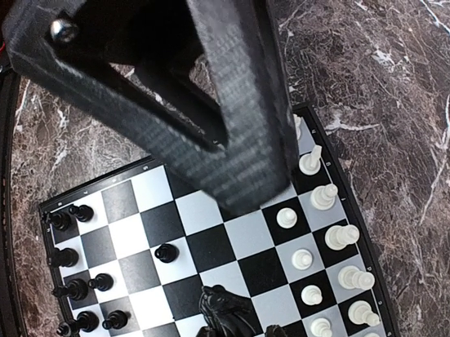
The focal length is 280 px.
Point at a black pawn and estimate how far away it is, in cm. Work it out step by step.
Location: (167, 252)
Edge pixels: (160, 260), (174, 245)
Apparent size = √((174 − 160)² + (260 − 245)²) = 21 px
Real size ≈ 1.6 cm
Distance from the camera = focal length × real size ÷ apparent size = 280 × 1.6 ÷ 21 = 21.3 cm
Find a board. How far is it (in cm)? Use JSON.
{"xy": [145, 208], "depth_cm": 22.6}
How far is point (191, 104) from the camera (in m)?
0.102
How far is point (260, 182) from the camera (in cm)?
6.1
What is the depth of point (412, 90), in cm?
26.0
